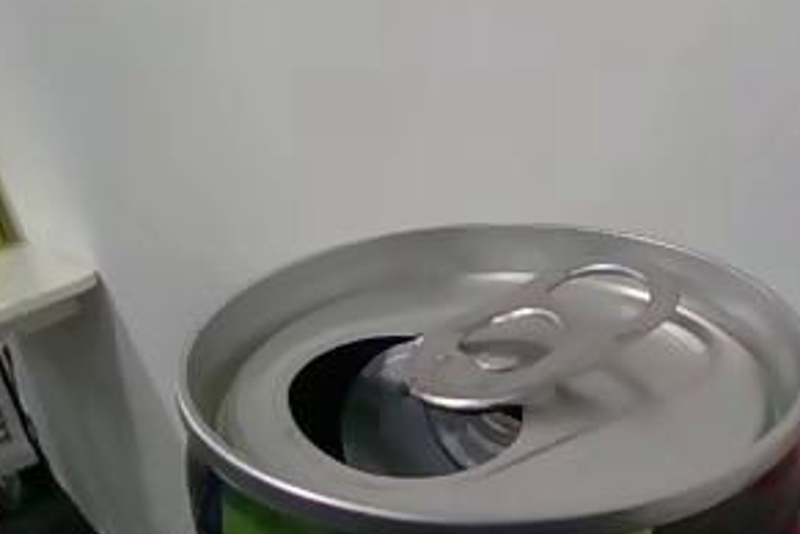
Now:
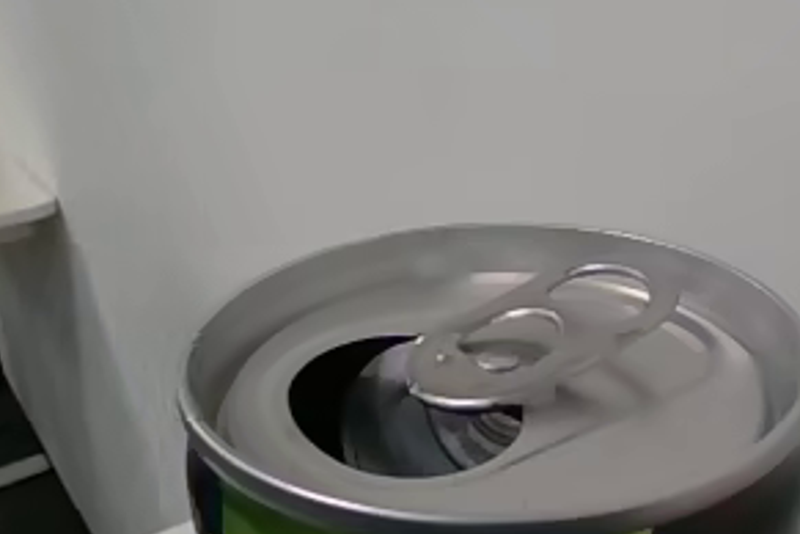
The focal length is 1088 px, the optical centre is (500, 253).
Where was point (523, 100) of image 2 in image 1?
[489, 29]
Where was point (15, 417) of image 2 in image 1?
[71, 514]
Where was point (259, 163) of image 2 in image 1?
[281, 165]
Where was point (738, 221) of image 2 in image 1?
[661, 68]
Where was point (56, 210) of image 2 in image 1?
[96, 281]
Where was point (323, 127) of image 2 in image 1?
[331, 112]
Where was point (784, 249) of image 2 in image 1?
[697, 77]
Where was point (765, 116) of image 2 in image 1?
out of view
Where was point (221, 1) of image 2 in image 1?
[229, 30]
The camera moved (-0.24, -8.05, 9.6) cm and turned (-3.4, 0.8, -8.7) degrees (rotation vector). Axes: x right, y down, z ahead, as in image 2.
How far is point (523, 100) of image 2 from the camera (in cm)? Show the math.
Same point in image 1: (489, 29)
Lens distortion: small
With the camera's turn undone = (489, 29) rotated by (3.4, -0.8, 8.7) degrees = (513, -39)
Disparity in y = -39 - 100 = -139 px
Pixels from centre = -39 - 253 = -292 px
Depth = (focal length * move down - pixels from centre * move ahead) / disparity = (1088 * (-8.05) - (-292) * 9.6) / (-139) = (-8758.4 - (-2803.2)) / (-139) = -5955.2 / (-139) = 42.8 cm
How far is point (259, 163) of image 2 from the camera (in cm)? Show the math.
Same point in image 1: (281, 165)
Lens distortion: small
With the camera's turn undone = (281, 165) rotated by (3.4, -0.8, 8.7) degrees = (284, 66)
Disparity in y = 66 - 163 = -97 px
Pixels from centre = 66 - 253 = -187 px
Depth = (focal length * move down - pixels from centre * move ahead) / disparity = (1088 * (-8.05) - (-187) * 9.6) / (-97) = (-8758.4 - (-1795.2)) / (-97) = -6963.2 / (-97) = 71.8 cm
